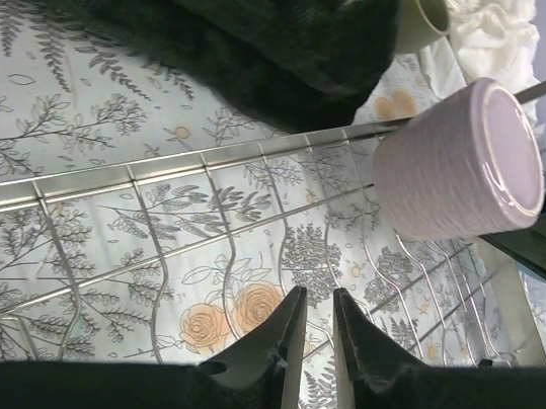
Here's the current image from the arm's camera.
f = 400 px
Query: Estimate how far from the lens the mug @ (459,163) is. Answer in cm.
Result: 23.2 centimeters.
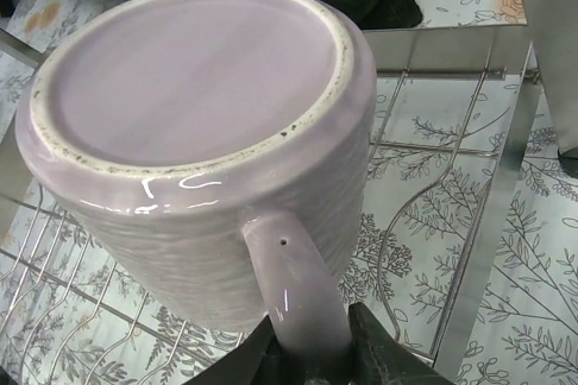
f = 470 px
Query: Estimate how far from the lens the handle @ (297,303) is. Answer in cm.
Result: 10.3 centimeters.
